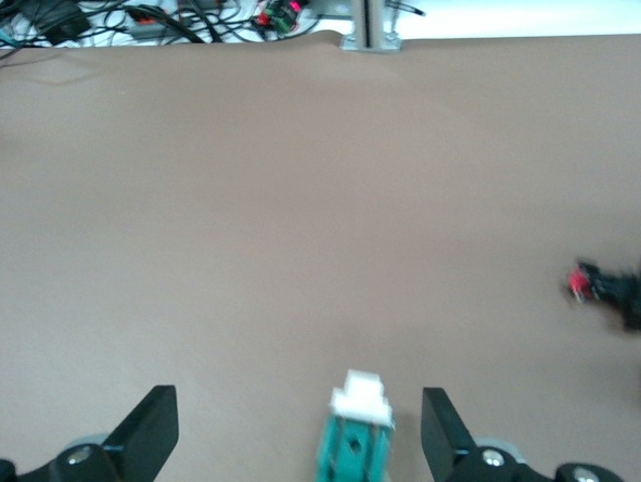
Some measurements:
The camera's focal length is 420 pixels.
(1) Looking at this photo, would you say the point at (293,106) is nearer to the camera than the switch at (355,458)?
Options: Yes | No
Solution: No
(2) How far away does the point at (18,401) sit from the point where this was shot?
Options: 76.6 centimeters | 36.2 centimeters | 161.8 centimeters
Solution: 36.2 centimeters
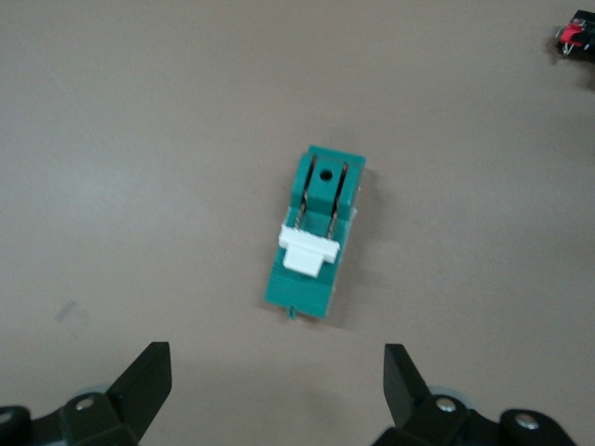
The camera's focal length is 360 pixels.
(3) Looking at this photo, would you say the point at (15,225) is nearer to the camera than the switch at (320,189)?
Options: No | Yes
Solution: No
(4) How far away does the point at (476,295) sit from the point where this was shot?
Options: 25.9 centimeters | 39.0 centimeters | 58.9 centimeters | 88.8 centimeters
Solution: 25.9 centimeters
